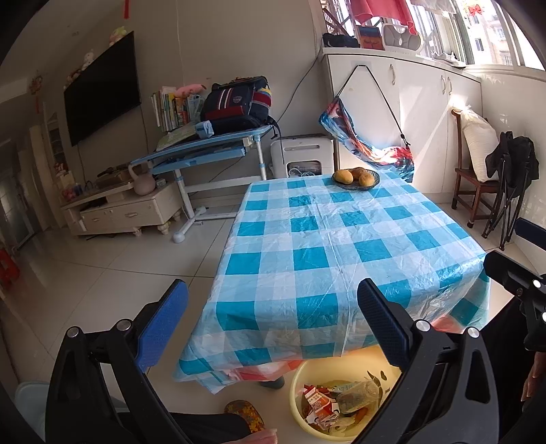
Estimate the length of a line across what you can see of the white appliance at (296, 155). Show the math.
Actual size ≈ 34.8 cm
Edge pixels: (271, 158), (333, 153)
Size in pixels = √((333 - 271)² + (158 - 153)²) = 62 px
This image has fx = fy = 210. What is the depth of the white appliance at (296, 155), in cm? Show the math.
Depth = focal length × actual size / size in pixels = 210 × 34.8 / 62 = 117.9 cm
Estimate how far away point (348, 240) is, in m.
0.357
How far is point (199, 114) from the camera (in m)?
1.168
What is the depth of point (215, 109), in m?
0.860
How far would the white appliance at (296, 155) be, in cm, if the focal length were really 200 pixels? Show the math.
Depth = focal length × actual size / size in pixels = 200 × 34.8 / 62 = 112.3 cm
